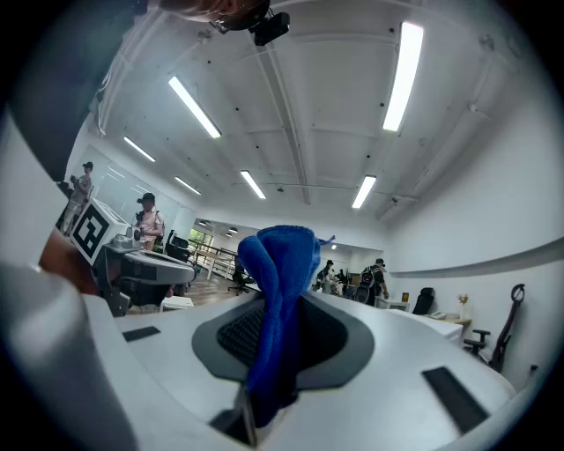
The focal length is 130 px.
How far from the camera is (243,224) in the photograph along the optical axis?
485.1cm

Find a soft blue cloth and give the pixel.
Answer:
(277, 299)

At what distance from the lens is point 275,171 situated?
11.535 feet

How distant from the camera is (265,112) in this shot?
194.7 centimetres

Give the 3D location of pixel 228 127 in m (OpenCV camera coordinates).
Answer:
(-1.219, -2.121, 2.380)

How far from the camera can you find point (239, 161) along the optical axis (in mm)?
3440

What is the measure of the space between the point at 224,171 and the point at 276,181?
1.815m

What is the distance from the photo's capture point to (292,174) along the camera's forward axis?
11.434 ft

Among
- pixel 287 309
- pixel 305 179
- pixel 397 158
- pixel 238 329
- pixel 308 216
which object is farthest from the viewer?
pixel 308 216

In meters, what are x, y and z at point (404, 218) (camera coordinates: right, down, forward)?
(3.013, -0.145, 2.660)

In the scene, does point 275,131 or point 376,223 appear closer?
point 275,131

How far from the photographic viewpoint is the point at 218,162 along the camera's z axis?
3.620 m

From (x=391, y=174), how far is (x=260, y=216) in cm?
410.5

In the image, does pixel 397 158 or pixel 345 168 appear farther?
pixel 345 168

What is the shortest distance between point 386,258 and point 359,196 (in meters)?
2.227

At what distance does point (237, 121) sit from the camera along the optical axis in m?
2.214

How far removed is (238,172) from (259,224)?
6.276ft

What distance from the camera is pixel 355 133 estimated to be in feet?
6.037
